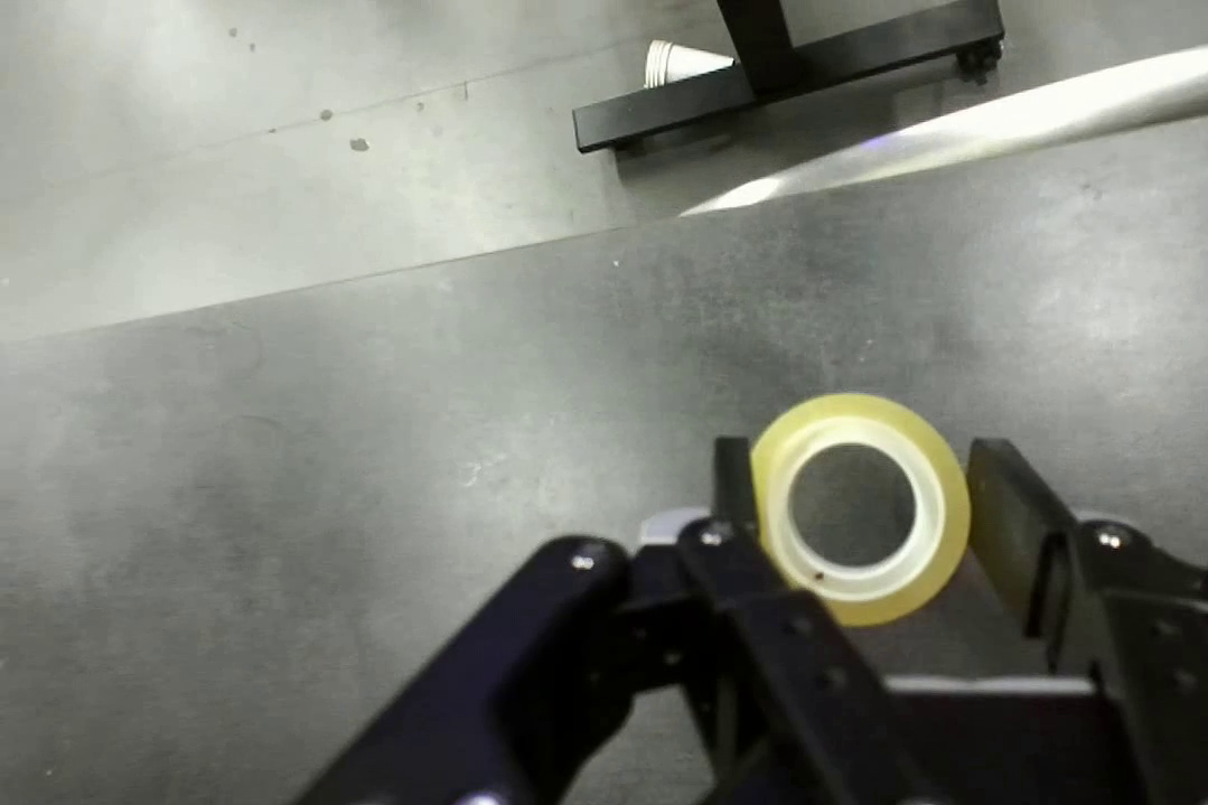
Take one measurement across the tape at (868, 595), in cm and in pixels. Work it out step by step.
True span ~ 5.0 cm
Opposite edges: (848, 395), (878, 622)
Span in the image = sqrt((878 - 848)**2 + (622 - 395)**2) = 229 px
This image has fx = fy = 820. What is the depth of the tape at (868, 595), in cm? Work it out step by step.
Distance from the camera = focal length * true span / span in the image = 820 * 5.0 / 229 = 17.9 cm
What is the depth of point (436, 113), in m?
1.327
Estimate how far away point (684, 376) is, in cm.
25.4
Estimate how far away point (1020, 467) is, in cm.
15.1
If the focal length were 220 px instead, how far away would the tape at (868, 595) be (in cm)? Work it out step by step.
Distance from the camera = focal length * true span / span in the image = 220 * 5.0 / 229 = 4.8 cm
